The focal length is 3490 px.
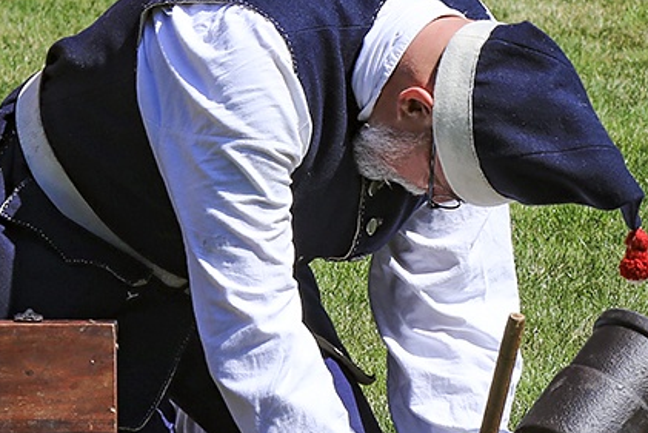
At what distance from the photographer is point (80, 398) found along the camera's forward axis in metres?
6.27

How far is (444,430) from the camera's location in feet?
25.3

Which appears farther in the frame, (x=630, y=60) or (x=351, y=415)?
(x=630, y=60)

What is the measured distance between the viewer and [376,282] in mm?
7967

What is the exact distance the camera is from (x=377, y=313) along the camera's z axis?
799 cm

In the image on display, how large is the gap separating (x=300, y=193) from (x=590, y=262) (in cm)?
529

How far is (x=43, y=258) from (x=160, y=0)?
0.91 m

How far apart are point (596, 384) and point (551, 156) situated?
83 centimetres

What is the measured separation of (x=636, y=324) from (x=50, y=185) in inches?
48.9

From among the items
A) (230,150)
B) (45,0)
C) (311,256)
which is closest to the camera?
(230,150)

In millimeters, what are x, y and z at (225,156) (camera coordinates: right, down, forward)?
(-175, -107, 6208)

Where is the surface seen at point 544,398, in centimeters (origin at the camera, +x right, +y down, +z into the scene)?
(44, 36, 694)

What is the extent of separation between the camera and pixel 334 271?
1198cm

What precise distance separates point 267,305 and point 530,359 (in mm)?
3947

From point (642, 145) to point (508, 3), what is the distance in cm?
601

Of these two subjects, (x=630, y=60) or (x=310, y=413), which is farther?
(x=630, y=60)

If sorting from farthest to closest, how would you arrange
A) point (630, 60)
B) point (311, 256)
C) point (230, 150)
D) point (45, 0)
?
point (45, 0) → point (630, 60) → point (311, 256) → point (230, 150)

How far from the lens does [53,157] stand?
23.5 ft

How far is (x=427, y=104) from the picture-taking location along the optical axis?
633 centimetres

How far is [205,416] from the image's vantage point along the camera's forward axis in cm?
773

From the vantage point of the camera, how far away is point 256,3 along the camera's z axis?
6.34m

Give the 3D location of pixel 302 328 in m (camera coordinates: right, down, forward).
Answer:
(-0.04, 0.21, 6.51)

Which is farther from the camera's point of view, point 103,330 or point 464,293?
point 464,293
